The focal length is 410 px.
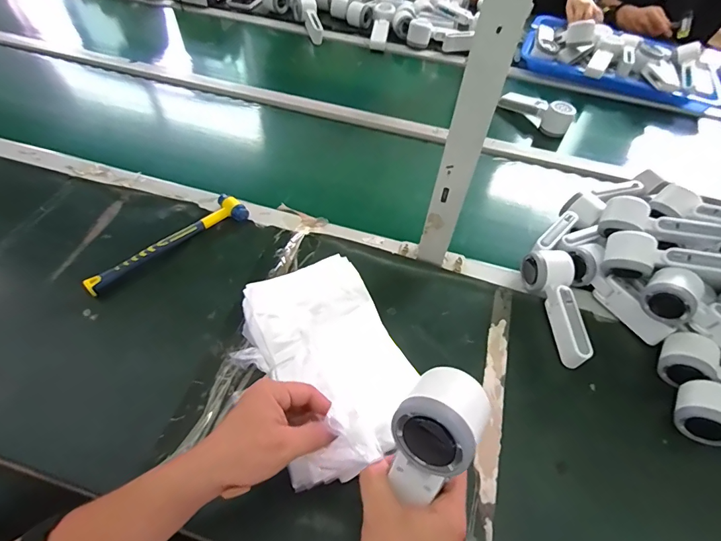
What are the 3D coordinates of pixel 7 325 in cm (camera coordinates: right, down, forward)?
(-46.0, 7.2, 53.4)

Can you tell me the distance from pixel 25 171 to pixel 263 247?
45.3cm

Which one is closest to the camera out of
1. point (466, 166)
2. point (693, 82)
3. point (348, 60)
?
point (466, 166)

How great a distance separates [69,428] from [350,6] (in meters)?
1.14

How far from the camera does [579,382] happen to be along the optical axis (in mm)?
516

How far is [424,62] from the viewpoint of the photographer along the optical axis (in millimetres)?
1103

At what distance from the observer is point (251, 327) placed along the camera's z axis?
48.4 cm

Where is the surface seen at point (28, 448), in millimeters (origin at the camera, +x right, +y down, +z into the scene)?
(-364, 195, 450)

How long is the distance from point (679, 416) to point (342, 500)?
1.309ft

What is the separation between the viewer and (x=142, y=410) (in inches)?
18.61

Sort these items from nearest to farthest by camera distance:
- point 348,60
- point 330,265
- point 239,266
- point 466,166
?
point 466,166, point 330,265, point 239,266, point 348,60

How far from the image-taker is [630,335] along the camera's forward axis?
0.58 metres

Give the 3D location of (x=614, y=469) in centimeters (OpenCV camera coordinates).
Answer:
(30.9, 24.2, 49.8)

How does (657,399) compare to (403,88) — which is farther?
(403,88)

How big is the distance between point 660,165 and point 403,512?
3.984 feet

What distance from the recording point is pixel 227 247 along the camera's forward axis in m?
0.62

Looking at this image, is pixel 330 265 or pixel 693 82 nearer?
pixel 330 265

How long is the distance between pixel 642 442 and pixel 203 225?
0.67 metres

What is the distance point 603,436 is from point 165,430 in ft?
1.76

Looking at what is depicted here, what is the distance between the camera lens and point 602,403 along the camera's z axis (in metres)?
0.55

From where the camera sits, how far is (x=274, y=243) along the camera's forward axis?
63.4 cm

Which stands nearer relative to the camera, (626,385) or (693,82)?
(626,385)

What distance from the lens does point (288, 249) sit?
0.62 meters
